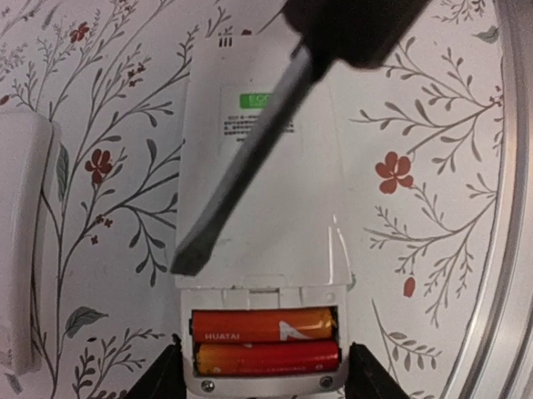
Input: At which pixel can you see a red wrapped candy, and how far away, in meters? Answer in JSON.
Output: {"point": null, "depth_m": null}
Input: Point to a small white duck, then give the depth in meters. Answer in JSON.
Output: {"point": null, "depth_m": null}
